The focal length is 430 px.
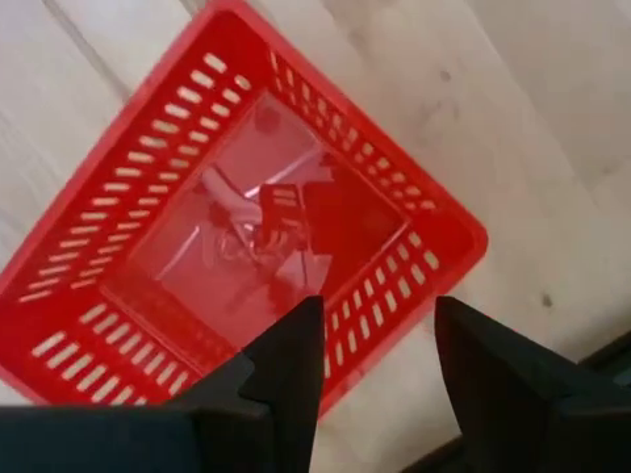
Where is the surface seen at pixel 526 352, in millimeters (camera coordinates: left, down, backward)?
(-36, 20, -69)

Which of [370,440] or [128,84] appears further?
[370,440]

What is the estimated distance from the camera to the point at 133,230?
192 mm

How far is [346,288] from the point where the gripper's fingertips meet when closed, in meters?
0.09

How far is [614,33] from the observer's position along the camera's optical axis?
0.560 ft

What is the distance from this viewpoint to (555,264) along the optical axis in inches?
7.45

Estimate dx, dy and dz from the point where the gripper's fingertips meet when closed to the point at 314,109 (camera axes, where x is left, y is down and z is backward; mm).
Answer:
(17, -67, -50)

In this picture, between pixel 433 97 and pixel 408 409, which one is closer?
pixel 433 97

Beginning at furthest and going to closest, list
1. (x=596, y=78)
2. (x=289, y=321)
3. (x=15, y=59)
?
(x=15, y=59) → (x=596, y=78) → (x=289, y=321)

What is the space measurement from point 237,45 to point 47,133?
0.11 m

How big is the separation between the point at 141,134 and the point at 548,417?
0.14 metres

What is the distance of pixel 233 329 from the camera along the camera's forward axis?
20.8 centimetres

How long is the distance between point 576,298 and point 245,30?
181 millimetres

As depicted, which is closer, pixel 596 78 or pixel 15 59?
pixel 596 78

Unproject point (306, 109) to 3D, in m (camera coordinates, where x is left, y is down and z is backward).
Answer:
(0.003, -0.050, -0.171)

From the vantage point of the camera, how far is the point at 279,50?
5.25 inches

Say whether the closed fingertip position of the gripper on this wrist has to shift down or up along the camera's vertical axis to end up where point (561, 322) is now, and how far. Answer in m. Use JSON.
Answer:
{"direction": "down", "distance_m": 0.021}

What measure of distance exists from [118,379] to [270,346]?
146mm

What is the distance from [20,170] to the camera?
0.20 meters

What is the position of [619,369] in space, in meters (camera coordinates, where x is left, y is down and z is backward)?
(-0.137, 0.060, -0.181)

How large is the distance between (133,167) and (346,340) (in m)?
0.10

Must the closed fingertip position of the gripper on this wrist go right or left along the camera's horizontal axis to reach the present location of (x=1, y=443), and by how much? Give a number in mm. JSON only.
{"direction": "left", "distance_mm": 43}

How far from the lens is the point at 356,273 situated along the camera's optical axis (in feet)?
0.65

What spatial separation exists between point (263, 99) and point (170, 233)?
0.07 m

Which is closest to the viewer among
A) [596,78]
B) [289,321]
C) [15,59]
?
[289,321]

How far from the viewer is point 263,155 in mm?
191

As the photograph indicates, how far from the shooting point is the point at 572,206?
0.18 m
